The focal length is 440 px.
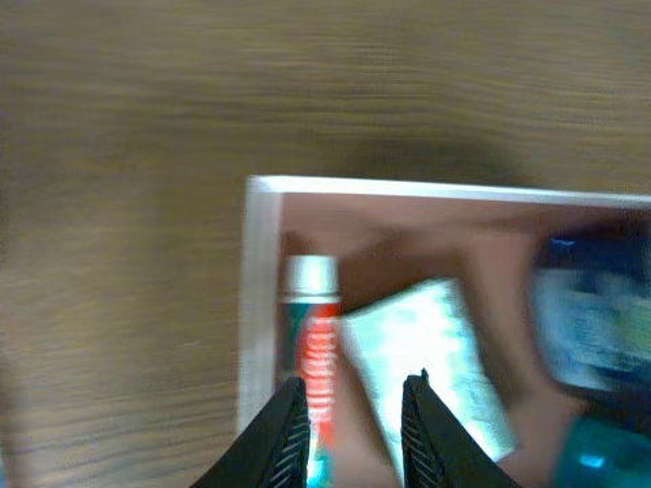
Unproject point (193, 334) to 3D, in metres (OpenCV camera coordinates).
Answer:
(-0.064, 0.044, 0.219)

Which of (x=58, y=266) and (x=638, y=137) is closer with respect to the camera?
(x=58, y=266)

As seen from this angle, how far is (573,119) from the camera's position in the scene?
0.843ft

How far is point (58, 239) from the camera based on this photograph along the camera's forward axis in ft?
0.719

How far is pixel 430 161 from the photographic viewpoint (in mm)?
243

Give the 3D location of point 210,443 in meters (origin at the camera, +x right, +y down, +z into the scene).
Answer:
(-0.054, 0.095, 0.212)

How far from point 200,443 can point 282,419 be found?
0.527ft

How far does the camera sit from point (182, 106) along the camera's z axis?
0.235 metres

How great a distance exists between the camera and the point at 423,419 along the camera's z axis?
0.072m

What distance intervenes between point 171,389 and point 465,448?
18.2 cm

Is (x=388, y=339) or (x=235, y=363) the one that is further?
(x=235, y=363)

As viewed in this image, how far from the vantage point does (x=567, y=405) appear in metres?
0.229

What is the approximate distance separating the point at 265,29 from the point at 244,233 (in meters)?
0.115

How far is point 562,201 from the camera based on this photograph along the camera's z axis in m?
0.149

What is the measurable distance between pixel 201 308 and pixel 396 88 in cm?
15.9

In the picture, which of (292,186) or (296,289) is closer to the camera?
(292,186)

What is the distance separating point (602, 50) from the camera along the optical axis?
0.875 ft

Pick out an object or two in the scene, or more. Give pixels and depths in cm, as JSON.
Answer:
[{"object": "green-white packet", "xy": [436, 365], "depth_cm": 19.5}, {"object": "red-and-white tube", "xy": [315, 344], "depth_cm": 19.6}]
